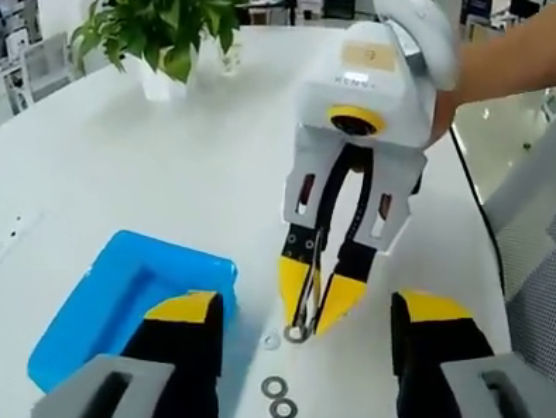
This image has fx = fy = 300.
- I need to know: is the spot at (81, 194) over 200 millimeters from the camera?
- yes
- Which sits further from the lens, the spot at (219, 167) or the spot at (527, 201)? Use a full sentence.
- Looking at the spot at (527, 201) and the spot at (219, 167), the one further back is the spot at (219, 167).
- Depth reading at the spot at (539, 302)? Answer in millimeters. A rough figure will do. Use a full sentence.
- The distance from the camera to the spot at (539, 302) is 204 millimeters.
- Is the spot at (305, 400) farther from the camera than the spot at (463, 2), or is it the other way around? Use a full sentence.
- Of the spot at (305, 400) and the spot at (463, 2), the more remote from the camera is the spot at (463, 2).
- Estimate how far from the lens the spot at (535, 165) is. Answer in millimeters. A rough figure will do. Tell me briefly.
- The depth of the spot at (535, 165) is 254 millimeters.
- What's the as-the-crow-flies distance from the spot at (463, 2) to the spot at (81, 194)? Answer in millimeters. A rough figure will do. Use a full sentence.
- The spot at (463, 2) and the spot at (81, 194) sit about 6566 millimeters from each other.
